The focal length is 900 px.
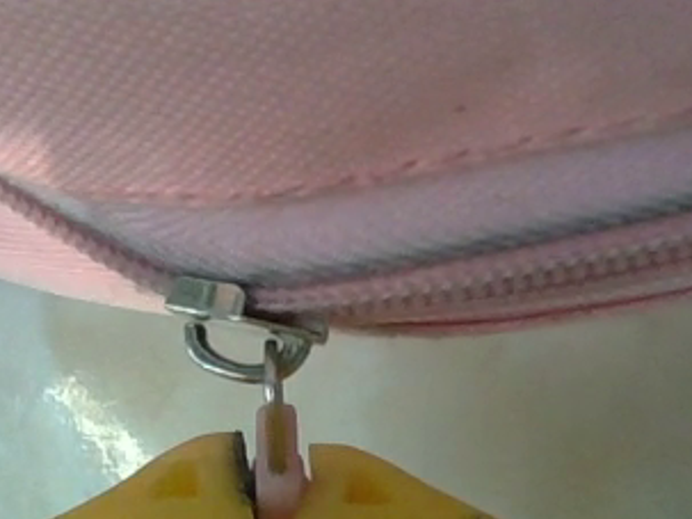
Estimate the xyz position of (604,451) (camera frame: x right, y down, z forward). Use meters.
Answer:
(0.034, 0.025, 0.124)

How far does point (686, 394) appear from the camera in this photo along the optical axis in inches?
4.80

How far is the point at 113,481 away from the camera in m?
0.145

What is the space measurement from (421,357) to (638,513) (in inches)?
1.34

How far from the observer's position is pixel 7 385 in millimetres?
153

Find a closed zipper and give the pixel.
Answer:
(640, 252)

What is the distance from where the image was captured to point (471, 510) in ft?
0.263

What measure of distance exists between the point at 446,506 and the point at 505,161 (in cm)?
3.1

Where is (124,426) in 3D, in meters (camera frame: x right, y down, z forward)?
(-0.036, 0.027, 0.146)

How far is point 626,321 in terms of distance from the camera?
0.410ft

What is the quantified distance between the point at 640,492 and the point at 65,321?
0.302 ft

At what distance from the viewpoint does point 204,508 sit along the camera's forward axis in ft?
0.259

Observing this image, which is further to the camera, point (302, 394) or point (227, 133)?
point (302, 394)

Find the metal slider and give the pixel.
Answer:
(236, 314)

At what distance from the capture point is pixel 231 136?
0.080m

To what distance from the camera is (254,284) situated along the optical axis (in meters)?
0.089

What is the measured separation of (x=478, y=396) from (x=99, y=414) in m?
0.061
